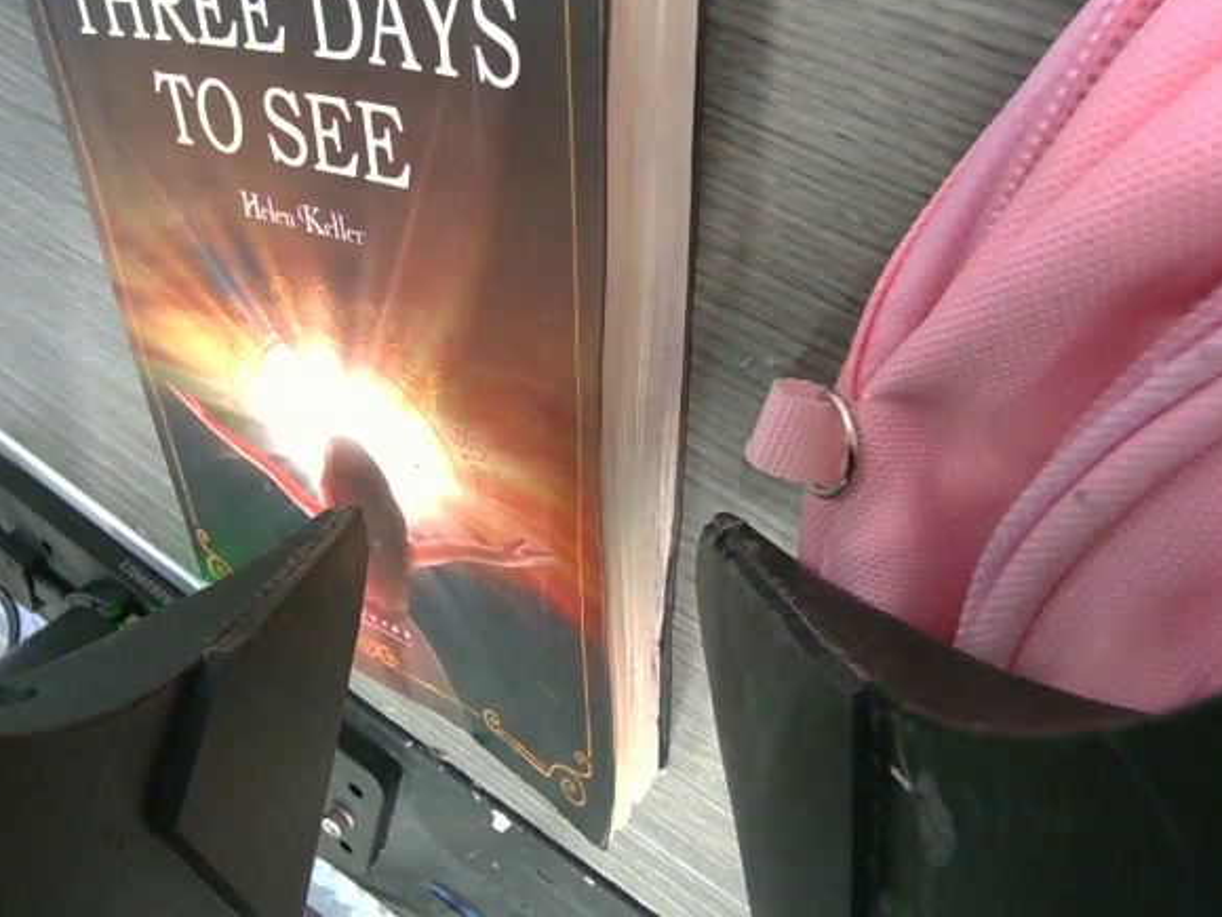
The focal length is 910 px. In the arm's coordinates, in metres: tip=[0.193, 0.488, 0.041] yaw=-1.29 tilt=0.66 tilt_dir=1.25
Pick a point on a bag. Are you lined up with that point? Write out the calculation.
Bag: at (1115, 452)
Going straight down, the gripper lands at: (558, 501)
Gap right in the image ≈ 0.075 m
Gap up in the image ≈ 0.042 m
Image right, in the arm's axes = (cos(yaw), sin(yaw)) = (cos(-1.29), sin(-1.29)) = (0.277, -0.961)
Image up, in the arm's axes = (-sin(yaw), cos(yaw)) = (0.961, 0.277)
Move = gap right × image right + gap up × image up = 0.075 × (0.277, -0.961) + 0.042 × (0.961, 0.277) = (0.061, -0.060) m
New position = tip + move = (0.193, 0.488) + (0.061, -0.060) = (0.254, 0.428) m
Length of the move = √(0.061² + (-0.060)²) = 0.086 m
Lined up (within 0.02 m)? 0.086 ≥ 0.02, so no
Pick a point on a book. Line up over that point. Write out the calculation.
Book: at (378, 89)
Going straight down, the gripper lands at: (558, 501)
Gap right in the image ≈ -0.032 m
Gap up in the image ≈ 0.065 m
Image right, in the arm's axes = (cos(yaw), sin(yaw)) = (cos(-1.29), sin(-1.29)) = (0.277, -0.961)
Image up, in the arm's axes = (-sin(yaw), cos(yaw)) = (0.961, 0.277)
Move = gap right × image right + gap up × image up = -0.032 × (0.277, -0.961) + 0.065 × (0.961, 0.277) = (0.054, 0.049) m
New position = tip + move = (0.193, 0.488) + (0.054, 0.049) = (0.247, 0.537) m
Length of the move = √(0.054² + 0.049²) = 0.073 m
Lined up already (within 0.02 m)? 0.073 ≥ 0.02, so no
